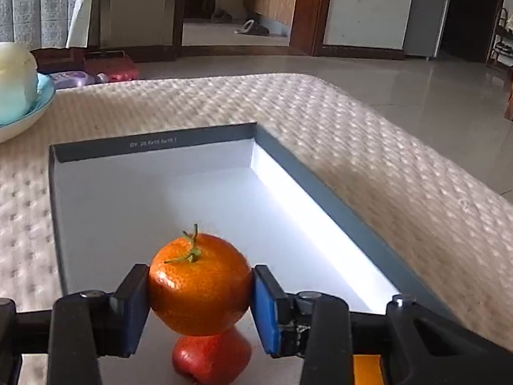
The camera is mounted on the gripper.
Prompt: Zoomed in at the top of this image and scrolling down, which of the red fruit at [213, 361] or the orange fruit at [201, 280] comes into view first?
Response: The orange fruit

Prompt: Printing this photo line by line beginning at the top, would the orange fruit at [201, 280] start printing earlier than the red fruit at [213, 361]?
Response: Yes

